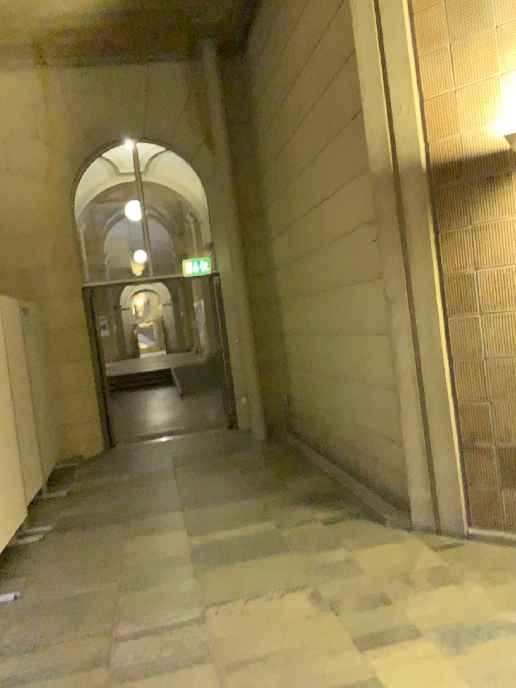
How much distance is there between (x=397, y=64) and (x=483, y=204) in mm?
984

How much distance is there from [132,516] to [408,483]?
2233mm

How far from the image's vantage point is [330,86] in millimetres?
4566

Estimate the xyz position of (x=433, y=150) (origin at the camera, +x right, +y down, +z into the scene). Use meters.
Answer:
(1.02, -1.08, 3.33)

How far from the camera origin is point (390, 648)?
243 cm

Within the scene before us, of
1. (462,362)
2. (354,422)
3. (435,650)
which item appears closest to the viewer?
(435,650)

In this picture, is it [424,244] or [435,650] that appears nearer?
[435,650]

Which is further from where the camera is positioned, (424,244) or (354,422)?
(354,422)

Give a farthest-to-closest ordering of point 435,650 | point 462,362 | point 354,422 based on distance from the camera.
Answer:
1. point 354,422
2. point 462,362
3. point 435,650

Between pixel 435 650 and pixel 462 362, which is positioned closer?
pixel 435 650

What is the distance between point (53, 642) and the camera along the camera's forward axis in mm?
2777

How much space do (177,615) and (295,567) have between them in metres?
0.75

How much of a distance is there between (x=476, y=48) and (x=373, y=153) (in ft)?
2.49

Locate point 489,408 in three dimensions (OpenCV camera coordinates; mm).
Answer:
(1317, 408, 3256)

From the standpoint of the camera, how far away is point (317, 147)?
16.3 ft

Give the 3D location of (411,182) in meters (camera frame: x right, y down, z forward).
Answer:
(0.91, -0.91, 3.39)

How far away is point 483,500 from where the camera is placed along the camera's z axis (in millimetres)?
3344

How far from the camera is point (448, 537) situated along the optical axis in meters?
3.45

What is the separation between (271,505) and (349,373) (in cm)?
128

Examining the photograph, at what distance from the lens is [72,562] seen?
3.79 meters

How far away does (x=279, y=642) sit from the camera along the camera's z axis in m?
2.56

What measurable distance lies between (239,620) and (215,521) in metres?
1.50

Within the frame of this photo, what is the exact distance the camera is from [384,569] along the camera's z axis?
10.3 feet
